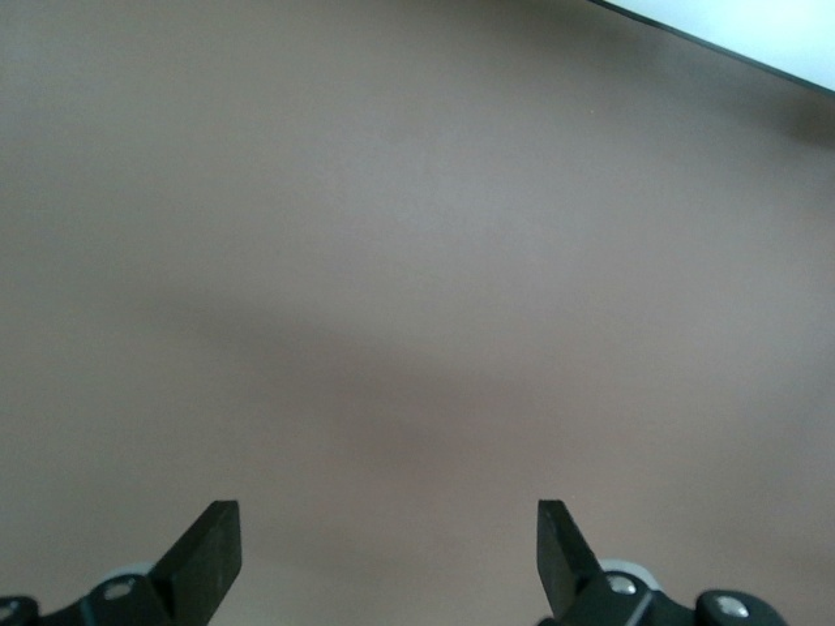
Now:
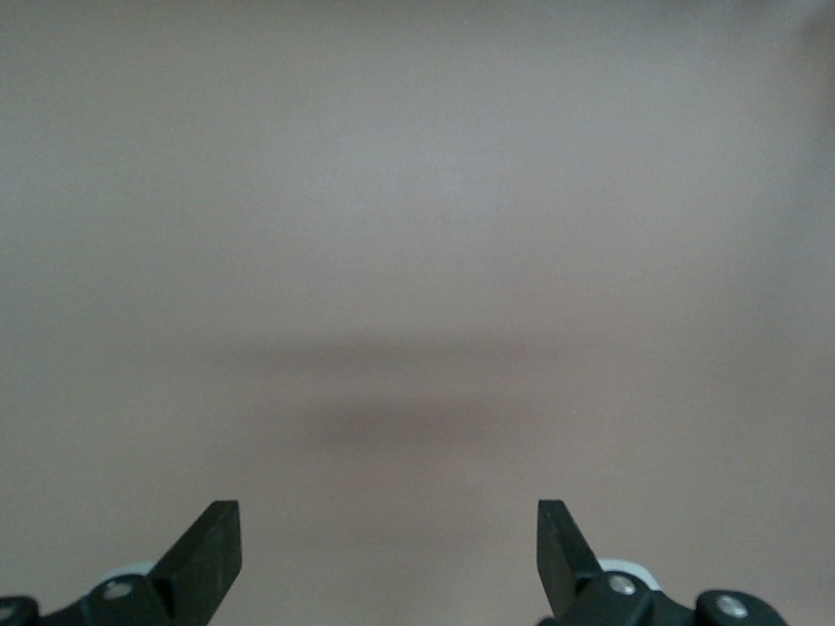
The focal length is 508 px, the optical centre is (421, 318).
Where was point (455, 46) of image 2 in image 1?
[578, 130]
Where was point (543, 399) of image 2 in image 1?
[550, 478]
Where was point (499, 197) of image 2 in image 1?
[571, 279]
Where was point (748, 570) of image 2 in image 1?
out of view
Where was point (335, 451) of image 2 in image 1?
[339, 468]
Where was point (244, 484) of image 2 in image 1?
[240, 473]
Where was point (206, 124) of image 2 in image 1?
[324, 123]
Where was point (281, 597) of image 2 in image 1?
[236, 593]
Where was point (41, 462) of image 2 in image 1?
[46, 390]
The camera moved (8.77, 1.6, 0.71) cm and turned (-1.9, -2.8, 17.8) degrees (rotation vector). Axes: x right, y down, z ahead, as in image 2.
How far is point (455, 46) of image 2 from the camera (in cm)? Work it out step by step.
Match in image 1: (578, 130)
Lens distortion: small
With the camera's turn undone = (578, 130) rotated by (1.9, 2.8, -17.8) degrees = (538, 64)
Parallax in x = 538 − 455 = 83 px
Pixels from centre = 538 − 421 = 117 px
Depth = (focal length × move right − pixels from centre × move ahead) ÷ parallax = (508 × 8.77 − 117 × 0.71) ÷ 83 = (4455.16 − 83.07) ÷ 83 = 4372.09 ÷ 83 = 52.7 cm
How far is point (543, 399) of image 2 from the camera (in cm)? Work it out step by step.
Match in image 1: (550, 478)
Lens distortion: small
With the camera's turn undone = (550, 478) rotated by (1.9, 2.8, -17.8) degrees = (616, 411)
Parallax in x = 616 − 543 = 73 px
Pixels from centre = 616 − 421 = 195 px
Depth = (focal length × move right − pixels from centre × move ahead) ÷ parallax = (508 × 8.77 − 195 × 0.71) ÷ 73 = (4455.16 − 138.45) ÷ 73 = 4316.71 ÷ 73 = 59.1 cm
